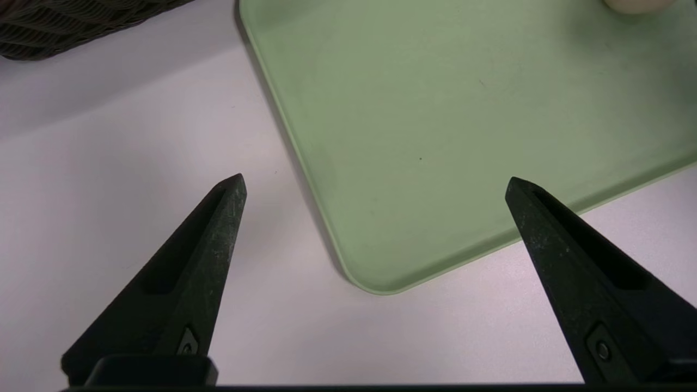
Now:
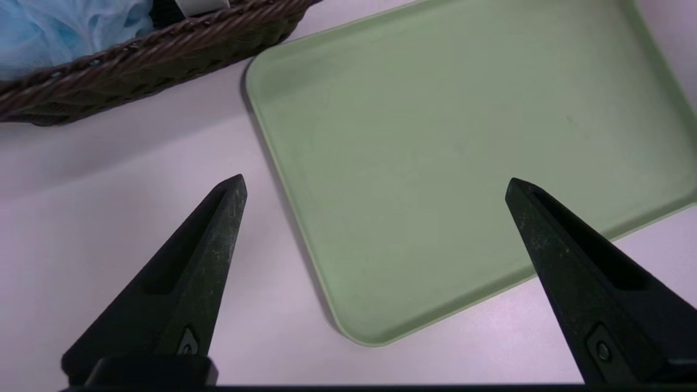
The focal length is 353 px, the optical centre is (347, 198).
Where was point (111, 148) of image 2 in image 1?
[97, 85]
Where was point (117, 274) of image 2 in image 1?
[114, 221]
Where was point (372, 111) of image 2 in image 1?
[384, 41]
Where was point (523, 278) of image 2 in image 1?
hidden
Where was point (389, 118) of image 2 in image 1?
[402, 49]
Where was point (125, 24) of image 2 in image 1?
out of view
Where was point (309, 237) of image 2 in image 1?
[315, 181]
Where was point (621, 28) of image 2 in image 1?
out of view
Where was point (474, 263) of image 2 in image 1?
[494, 209]
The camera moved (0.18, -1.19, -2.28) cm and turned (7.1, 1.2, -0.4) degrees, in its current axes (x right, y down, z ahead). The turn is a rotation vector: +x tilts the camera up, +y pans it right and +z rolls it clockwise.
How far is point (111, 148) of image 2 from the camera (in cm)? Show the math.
Match in image 1: (97, 85)
Lens distortion: small
With the camera's turn undone = (97, 85) rotated by (-7.1, -1.2, 0.4) degrees = (95, 129)
Parallax in y = 129 − 148 = -19 px
Pixels from centre = 129 − 198 = -69 px
Depth = (focal length × move down − pixels from centre × move ahead) ÷ parallax = (353 × (-1.19) − (-69) × (-2.28)) ÷ (-19) = (-420.07 − 157.32) ÷ (-19) = -577.39 ÷ (-19) = 30.4 cm
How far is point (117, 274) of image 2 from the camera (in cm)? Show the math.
Match in image 1: (114, 221)
Lens distortion: small
With the camera's turn undone = (114, 221) rotated by (-7.1, -1.2, 0.4) degrees = (99, 264)
Parallax in x = 99 − 117 = -18 px
Pixels from centre = 99 − 347 = -248 px
Depth = (focal length × move right − pixels from centre × move ahead) ÷ parallax = (353 × 0.18 − (-248) × (-2.28)) ÷ (-18) = (63.54 − 565.44) ÷ (-18) = -501.9 ÷ (-18) = 27.9 cm
